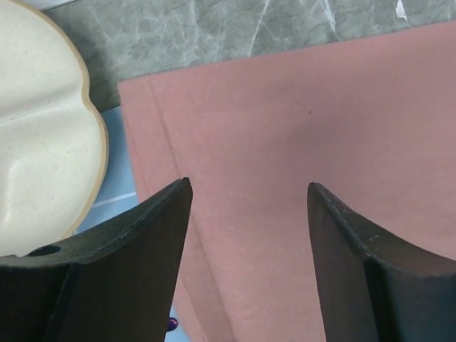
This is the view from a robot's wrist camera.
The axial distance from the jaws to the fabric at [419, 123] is 0.122 m.
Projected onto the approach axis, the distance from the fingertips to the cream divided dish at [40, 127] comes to 0.096 m.
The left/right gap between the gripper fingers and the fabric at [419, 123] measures 0.136 m right.
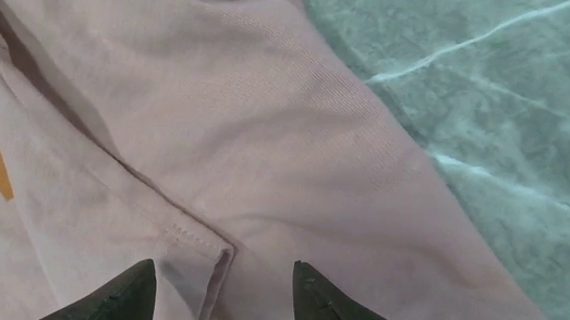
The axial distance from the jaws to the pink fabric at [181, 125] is 0.046 m.
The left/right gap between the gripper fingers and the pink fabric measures 0.016 m left.
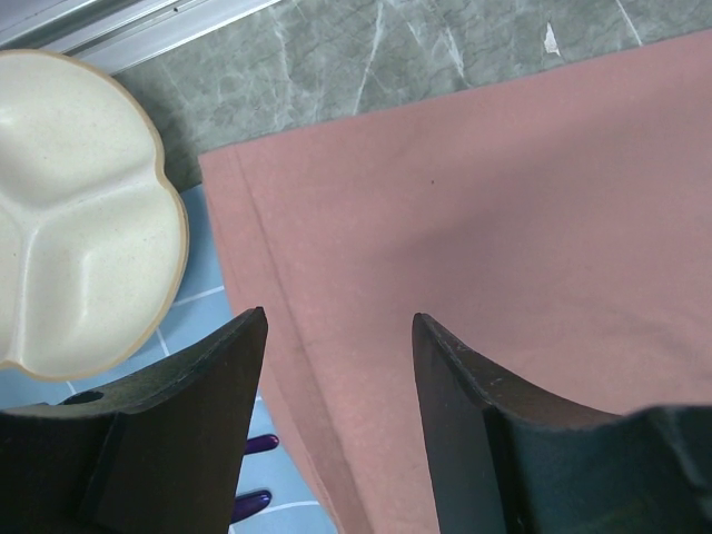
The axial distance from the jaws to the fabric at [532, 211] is 0.128 m.
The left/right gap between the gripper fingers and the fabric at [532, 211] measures 0.119 m right.
